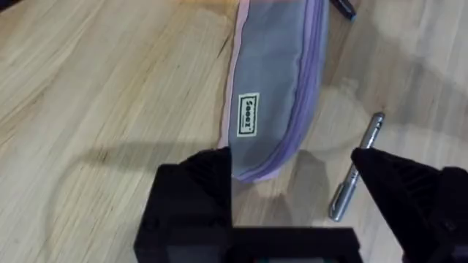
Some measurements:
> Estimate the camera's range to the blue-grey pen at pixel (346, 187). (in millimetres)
The camera is 296 millimetres from the blue-grey pen at pixel (346, 187).
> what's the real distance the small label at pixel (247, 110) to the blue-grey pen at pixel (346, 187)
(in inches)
My estimate is 6.0 inches.
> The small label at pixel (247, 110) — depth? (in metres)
About 0.232 metres.
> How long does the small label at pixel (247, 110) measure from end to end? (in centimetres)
3.9 centimetres.
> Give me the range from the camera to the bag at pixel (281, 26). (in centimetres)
About 23.1 centimetres from the camera.
